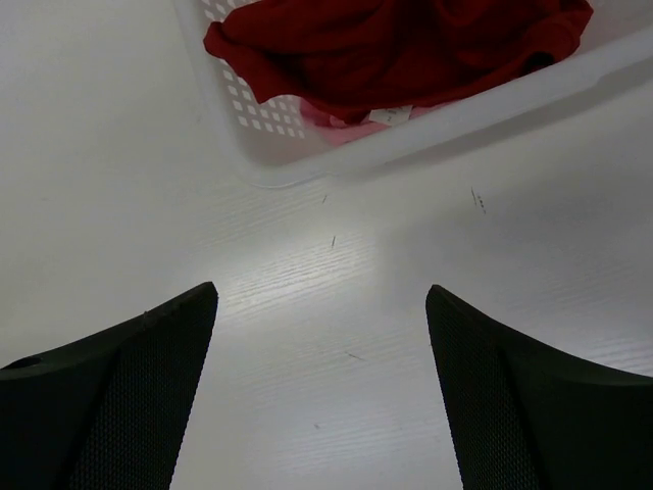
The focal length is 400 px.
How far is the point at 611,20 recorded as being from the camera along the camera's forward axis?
0.27 metres

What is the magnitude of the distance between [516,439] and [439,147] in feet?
0.86

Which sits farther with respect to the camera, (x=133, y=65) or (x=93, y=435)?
(x=133, y=65)

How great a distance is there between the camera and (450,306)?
123 millimetres

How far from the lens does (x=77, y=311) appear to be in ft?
1.31

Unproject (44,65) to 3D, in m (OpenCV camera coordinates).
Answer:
(-0.292, -0.177, 0.397)

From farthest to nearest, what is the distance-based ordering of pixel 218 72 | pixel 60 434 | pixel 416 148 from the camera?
pixel 218 72
pixel 416 148
pixel 60 434

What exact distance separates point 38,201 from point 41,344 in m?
0.15

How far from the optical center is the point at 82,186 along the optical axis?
392mm

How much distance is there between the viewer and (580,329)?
0.29m

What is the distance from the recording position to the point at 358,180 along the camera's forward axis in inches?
12.87

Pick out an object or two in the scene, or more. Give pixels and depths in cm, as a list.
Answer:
- basket (459, 116): 20.8 cm

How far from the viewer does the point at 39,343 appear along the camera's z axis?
0.41 metres

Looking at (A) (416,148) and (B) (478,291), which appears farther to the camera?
(B) (478,291)

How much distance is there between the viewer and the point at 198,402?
1.217 feet

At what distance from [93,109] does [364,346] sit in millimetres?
342

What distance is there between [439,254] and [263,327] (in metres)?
0.16

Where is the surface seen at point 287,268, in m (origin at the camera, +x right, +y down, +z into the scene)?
(-0.042, 0.023, 0.344)
